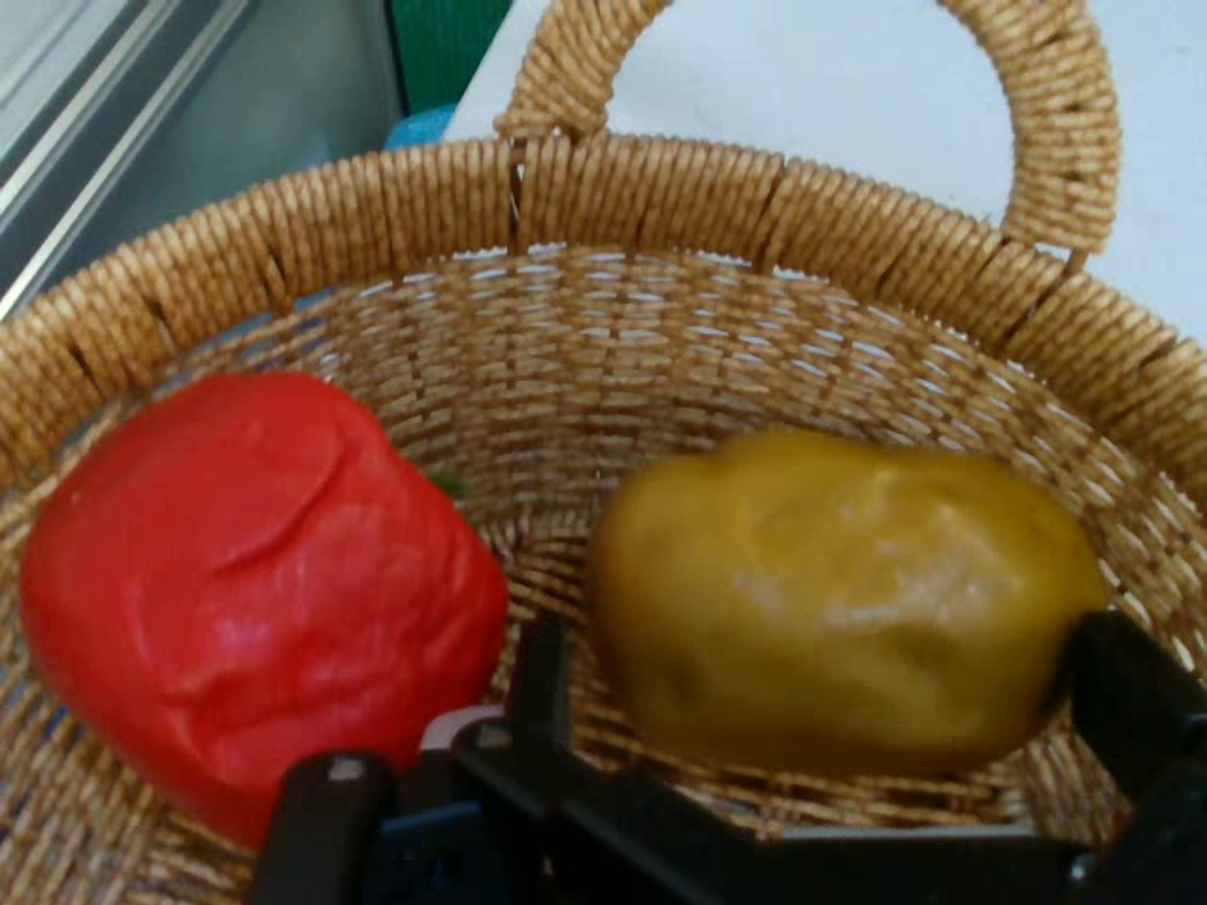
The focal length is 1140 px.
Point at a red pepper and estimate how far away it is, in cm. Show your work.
Position in the image: (255, 587)
Opposite edges: (105, 738), (408, 463)
Size in the image = √((408 − 105)² + (738 − 463)²) = 409 px
True size ≈ 6.0 cm
Depth = focal length × true size / size in the image = 1140 × 6.0 / 409 = 16.7 cm
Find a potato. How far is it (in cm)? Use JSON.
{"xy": [842, 598], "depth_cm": 18.3}
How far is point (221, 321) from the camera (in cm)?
20.7
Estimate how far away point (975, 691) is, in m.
0.180
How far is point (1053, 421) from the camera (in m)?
0.213
